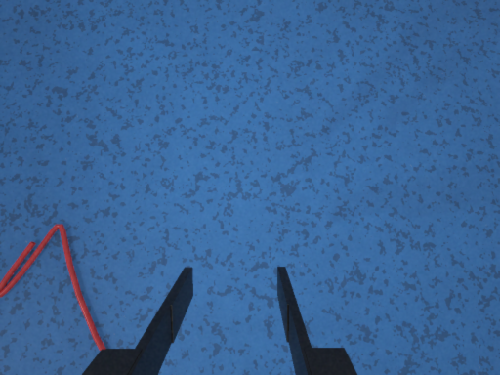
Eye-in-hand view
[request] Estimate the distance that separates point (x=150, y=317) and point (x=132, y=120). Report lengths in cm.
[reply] 20.0 centimeters.
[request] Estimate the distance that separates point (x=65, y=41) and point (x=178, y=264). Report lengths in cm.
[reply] 28.3 centimeters.
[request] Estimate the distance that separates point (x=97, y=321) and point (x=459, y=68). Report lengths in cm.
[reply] 47.3 centimeters.
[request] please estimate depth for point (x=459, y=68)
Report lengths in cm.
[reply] 31.4 centimeters.
